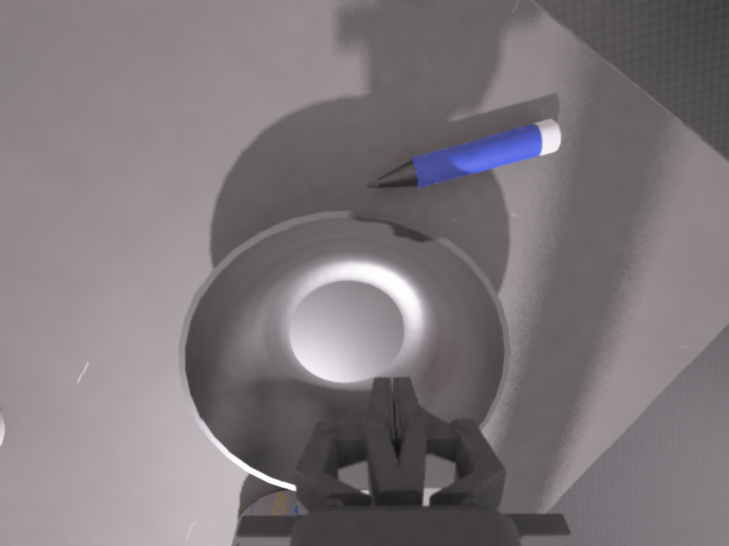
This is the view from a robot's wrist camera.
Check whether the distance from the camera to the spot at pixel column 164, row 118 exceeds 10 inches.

No.

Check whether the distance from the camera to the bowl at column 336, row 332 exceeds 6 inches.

Yes.

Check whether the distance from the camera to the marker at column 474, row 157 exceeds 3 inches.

Yes.

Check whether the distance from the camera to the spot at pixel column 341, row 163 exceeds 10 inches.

No.

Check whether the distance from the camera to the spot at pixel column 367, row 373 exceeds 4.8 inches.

Yes.

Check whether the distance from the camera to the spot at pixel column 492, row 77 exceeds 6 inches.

Yes.

